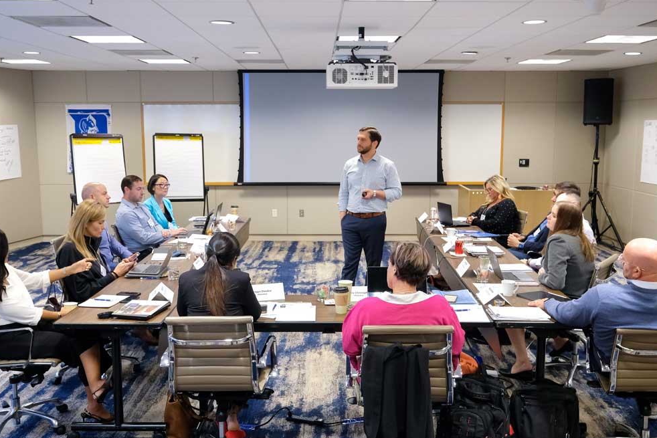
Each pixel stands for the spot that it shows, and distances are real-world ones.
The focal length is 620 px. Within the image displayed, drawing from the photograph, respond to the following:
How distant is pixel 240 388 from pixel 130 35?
4.11m

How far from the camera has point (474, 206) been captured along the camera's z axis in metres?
9.41

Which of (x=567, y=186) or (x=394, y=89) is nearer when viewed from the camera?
(x=567, y=186)

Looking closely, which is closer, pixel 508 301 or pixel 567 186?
pixel 508 301

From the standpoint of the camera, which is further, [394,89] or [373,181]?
[394,89]

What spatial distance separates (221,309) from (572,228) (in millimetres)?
2402

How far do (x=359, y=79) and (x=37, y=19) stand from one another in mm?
2805

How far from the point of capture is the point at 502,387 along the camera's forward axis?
3440 mm

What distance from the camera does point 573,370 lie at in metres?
4.14

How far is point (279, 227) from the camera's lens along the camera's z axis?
9.98m

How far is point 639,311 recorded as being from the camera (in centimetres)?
307

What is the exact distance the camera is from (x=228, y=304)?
125 inches

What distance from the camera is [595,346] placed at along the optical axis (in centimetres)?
328

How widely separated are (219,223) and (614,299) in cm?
438

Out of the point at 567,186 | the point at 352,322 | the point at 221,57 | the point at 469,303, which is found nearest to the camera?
the point at 352,322

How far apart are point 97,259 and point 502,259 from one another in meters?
3.08

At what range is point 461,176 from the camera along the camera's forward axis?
991 centimetres

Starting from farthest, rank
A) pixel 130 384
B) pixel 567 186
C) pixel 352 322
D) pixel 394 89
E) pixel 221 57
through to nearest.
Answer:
pixel 394 89 > pixel 221 57 > pixel 567 186 > pixel 130 384 > pixel 352 322

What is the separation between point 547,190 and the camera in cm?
931

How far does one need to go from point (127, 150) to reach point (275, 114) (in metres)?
2.45

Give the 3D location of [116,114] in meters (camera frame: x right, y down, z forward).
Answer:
(-3.35, -1.66, 9.86)

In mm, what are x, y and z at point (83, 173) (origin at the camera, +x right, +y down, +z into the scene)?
(-3365, -624, 8571)

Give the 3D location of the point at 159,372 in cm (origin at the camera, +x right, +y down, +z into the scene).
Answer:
(-124, 113, 457)
